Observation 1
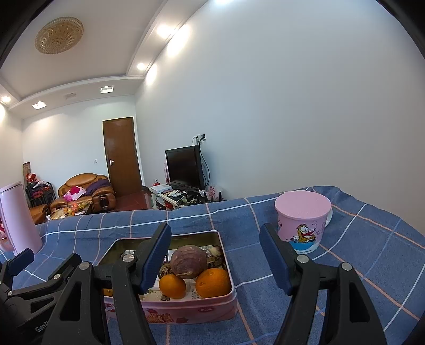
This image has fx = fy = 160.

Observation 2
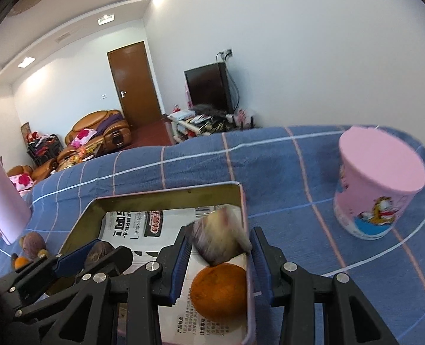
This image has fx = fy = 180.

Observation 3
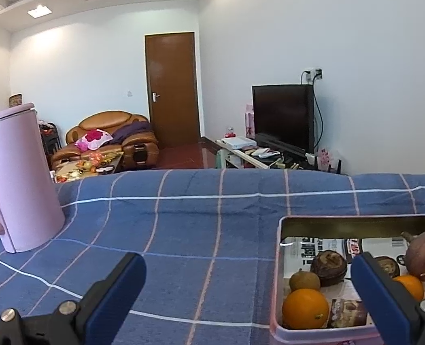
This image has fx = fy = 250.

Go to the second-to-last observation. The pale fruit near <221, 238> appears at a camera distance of 9.6 cm.
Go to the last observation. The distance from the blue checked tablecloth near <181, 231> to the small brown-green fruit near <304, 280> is 17.8 cm.
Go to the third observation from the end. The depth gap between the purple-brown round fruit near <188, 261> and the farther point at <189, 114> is 161.4 cm.
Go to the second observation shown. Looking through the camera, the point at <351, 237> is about 14.0 cm away.
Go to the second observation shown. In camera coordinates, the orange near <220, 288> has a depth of 10.1 cm.
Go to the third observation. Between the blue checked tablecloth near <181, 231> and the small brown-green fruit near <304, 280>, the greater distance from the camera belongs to the blue checked tablecloth.
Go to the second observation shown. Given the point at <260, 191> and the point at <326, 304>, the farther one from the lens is the point at <260, 191>.
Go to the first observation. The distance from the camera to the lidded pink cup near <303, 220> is 21.3 cm.
